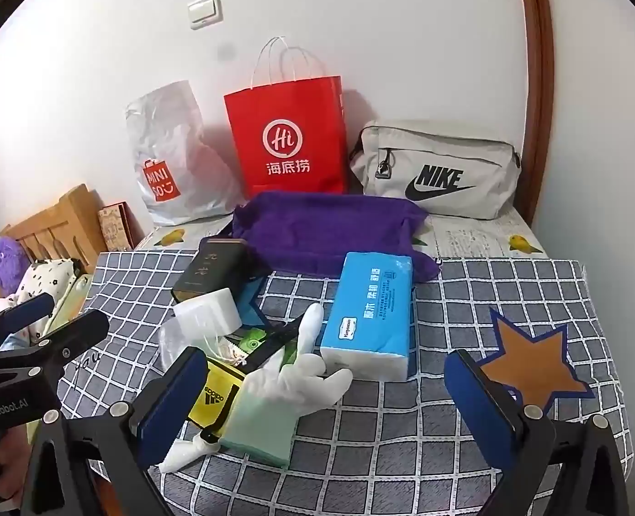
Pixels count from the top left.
| the point at (125, 231) depth estimate | 85 cm |
| the point at (150, 82) camera range | 58 cm |
| depth to the point at (237, 492) | 19 cm |
| depth of the point at (463, 118) | 56 cm |
| closer to viewer the point at (476, 477) vs the point at (560, 340) | the point at (476, 477) |
